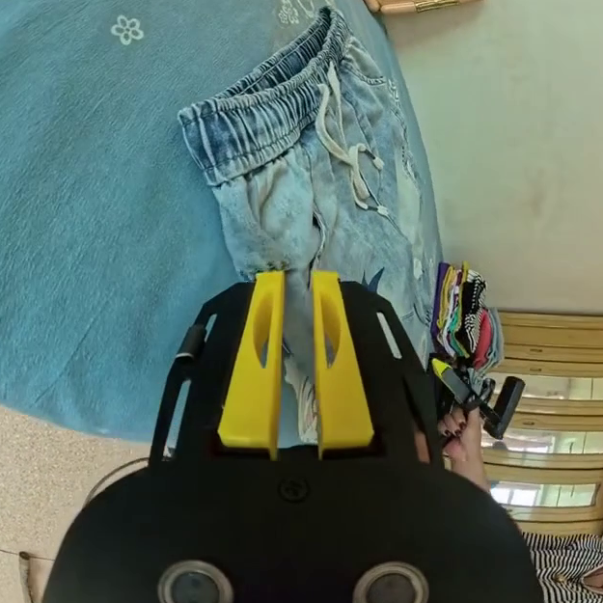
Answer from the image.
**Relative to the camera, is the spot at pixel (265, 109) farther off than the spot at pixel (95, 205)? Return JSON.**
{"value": true}

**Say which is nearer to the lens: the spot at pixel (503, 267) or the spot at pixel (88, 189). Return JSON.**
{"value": "spot at pixel (88, 189)"}

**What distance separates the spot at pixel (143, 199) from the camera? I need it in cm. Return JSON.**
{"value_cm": 14.2}

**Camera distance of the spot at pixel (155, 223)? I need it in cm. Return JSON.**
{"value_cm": 15.2}

